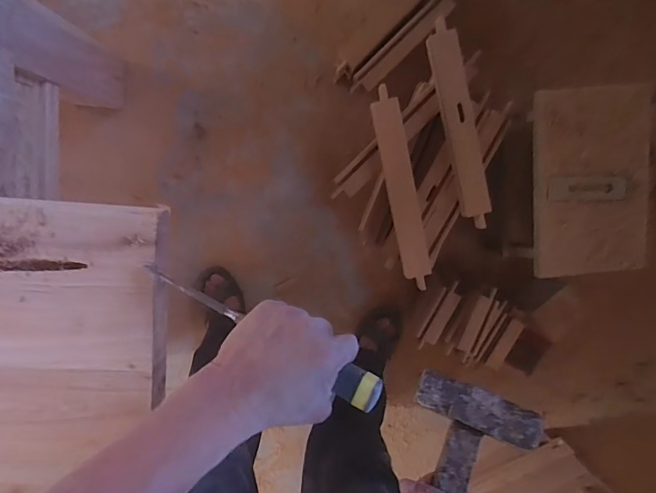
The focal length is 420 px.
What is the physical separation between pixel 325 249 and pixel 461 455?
0.689m

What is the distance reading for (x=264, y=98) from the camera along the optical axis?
1007 millimetres

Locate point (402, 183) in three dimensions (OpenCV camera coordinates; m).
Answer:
(0.145, -0.124, 0.812)

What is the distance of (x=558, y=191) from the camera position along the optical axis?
769 mm

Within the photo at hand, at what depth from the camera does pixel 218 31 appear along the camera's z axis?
96.9 cm

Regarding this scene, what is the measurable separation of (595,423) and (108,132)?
1.472 meters

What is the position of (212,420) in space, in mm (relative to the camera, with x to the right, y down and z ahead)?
(-80, 121, 291)

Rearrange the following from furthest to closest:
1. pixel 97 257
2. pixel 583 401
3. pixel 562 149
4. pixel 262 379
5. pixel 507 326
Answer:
pixel 583 401 > pixel 507 326 > pixel 562 149 > pixel 97 257 > pixel 262 379

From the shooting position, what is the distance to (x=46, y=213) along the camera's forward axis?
16.44 inches

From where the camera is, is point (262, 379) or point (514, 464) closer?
point (262, 379)

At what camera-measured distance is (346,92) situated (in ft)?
3.240

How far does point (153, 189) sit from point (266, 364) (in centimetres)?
82.1

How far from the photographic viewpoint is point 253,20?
97.0cm

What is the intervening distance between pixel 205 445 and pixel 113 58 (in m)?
0.885

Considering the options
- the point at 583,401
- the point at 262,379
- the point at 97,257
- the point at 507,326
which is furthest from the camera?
the point at 583,401

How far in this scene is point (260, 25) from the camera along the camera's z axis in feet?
3.188

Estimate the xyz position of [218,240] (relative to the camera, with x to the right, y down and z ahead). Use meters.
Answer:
(-0.273, -0.015, 1.041)

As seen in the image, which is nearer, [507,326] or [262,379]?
[262,379]

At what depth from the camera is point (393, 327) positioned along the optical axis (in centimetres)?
107.2

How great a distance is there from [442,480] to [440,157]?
0.587 metres

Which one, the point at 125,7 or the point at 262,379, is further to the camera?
the point at 125,7

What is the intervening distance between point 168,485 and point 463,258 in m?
0.883

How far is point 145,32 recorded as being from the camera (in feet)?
3.171
